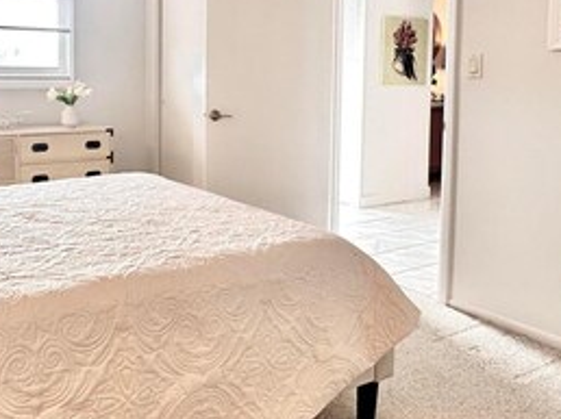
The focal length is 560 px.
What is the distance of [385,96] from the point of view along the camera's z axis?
544cm

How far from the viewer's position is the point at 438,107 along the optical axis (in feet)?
20.5

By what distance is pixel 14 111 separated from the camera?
3.81 m

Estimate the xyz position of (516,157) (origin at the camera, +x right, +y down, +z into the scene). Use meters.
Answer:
(1.05, -0.28, 2.82)

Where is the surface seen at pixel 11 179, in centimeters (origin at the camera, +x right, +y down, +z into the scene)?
(-176, -20, 344)

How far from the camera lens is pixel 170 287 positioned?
4.79 feet

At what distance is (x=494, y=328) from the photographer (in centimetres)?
299

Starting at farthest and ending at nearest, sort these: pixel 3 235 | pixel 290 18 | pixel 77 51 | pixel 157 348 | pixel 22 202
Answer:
1. pixel 77 51
2. pixel 290 18
3. pixel 22 202
4. pixel 3 235
5. pixel 157 348

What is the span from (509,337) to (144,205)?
1.79m

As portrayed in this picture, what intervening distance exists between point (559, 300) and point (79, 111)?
3282 millimetres

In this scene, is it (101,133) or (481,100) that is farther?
(101,133)

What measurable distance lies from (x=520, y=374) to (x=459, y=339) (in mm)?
307

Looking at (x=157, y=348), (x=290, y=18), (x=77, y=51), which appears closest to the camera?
(x=157, y=348)

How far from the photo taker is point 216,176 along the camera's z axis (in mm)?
3513

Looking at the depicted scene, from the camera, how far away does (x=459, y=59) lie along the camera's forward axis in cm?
291

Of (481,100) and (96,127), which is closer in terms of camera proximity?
(481,100)

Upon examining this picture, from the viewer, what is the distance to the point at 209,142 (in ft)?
11.3

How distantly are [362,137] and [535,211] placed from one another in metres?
2.66

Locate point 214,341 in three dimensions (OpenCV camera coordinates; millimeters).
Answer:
(-189, 331, 1536)

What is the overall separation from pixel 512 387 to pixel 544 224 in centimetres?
74

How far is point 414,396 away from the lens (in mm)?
2338

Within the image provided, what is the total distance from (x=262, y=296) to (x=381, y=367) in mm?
610

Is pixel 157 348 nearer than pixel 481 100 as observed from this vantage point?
Yes
